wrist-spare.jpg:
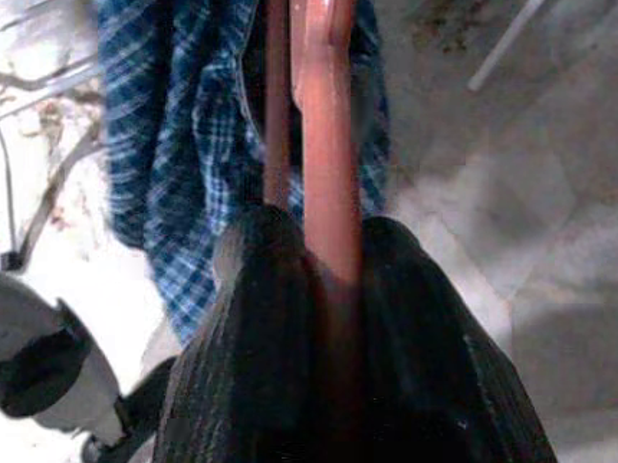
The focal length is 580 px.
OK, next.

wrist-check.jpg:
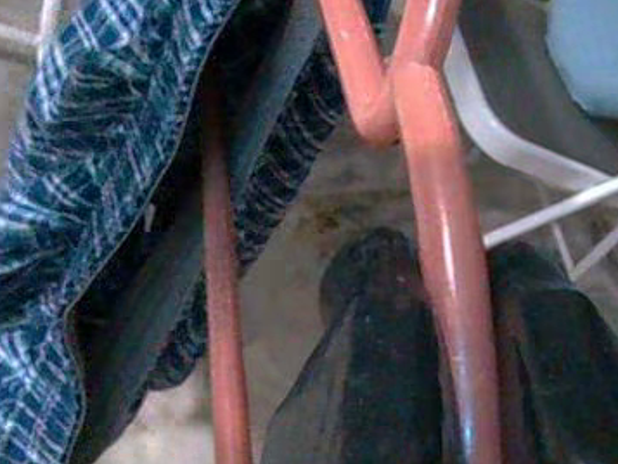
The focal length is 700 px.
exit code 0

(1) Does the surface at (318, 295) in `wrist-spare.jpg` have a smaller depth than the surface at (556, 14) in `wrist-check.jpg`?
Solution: Yep.
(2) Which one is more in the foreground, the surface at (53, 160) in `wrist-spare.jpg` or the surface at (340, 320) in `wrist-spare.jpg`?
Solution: The surface at (340, 320) in `wrist-spare.jpg`.
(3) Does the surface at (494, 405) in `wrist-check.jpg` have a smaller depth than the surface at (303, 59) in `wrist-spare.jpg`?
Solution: Yep.
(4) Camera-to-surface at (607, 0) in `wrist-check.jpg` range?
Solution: Roughly 89.8 centimeters.
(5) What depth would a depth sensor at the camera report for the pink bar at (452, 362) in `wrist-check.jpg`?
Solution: Roughly 6.8 centimeters.
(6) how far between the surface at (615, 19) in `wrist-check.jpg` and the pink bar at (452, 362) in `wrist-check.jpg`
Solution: Roughly 94.6 centimeters.
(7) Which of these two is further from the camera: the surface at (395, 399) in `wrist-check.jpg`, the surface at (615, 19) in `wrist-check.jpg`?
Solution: The surface at (615, 19) in `wrist-check.jpg`.
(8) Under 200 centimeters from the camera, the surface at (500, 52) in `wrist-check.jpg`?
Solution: Yep.
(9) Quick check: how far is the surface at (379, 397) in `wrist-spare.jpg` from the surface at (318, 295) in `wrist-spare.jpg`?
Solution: Roughly 1.7 centimeters.
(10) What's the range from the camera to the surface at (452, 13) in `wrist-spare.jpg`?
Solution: Roughly 103.2 centimeters.
